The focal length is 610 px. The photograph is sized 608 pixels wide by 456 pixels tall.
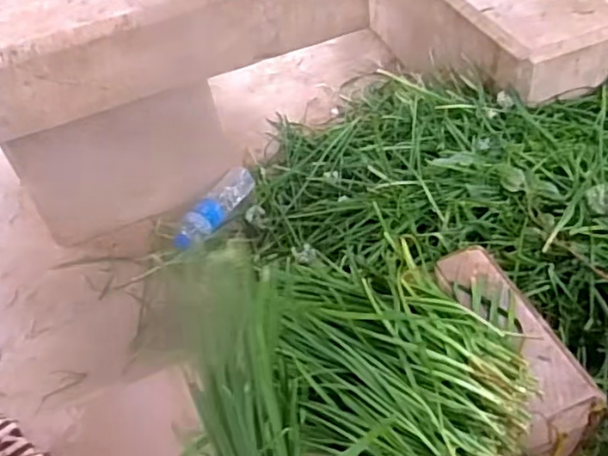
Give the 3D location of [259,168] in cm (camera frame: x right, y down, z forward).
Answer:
(-10.2, -14.0, 139.9)

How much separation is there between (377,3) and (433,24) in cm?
33.7

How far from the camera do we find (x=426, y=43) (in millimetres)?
1579

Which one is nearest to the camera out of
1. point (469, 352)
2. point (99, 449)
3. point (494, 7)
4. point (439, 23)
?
point (469, 352)

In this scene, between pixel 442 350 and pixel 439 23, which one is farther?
pixel 439 23

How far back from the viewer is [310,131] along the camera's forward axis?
147.4 centimetres

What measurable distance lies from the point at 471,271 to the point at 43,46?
24.84 inches

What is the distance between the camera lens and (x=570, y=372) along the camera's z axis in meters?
0.68

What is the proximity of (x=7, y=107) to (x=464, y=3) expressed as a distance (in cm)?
94.3

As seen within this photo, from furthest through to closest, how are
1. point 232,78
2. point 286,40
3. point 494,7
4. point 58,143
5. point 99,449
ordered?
point 232,78 → point 494,7 → point 58,143 → point 286,40 → point 99,449

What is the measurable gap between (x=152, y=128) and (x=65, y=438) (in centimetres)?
66.9

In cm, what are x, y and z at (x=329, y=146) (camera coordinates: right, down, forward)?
(5.9, -18.6, 136.7)

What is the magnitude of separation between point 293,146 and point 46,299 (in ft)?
2.07

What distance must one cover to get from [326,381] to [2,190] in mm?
1209

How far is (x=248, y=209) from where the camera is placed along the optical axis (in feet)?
4.24

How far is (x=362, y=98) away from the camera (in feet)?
5.16

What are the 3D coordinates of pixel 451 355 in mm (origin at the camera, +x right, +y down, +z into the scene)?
(149, 128, 615)

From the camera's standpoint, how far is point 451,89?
1.37 metres

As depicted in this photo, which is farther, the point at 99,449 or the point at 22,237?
the point at 22,237

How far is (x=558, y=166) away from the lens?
3.450 feet

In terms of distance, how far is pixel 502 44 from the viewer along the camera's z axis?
1.21 m

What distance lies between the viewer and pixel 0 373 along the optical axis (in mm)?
1137
